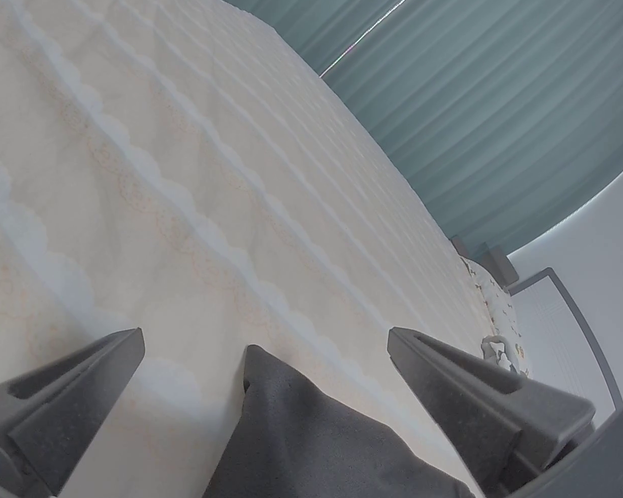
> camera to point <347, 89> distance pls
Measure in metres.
1.29
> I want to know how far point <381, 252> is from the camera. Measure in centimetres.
36
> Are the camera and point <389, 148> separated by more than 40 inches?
yep
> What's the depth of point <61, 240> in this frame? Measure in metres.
0.08
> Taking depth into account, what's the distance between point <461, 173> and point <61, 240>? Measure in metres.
1.77
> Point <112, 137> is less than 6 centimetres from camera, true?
nope
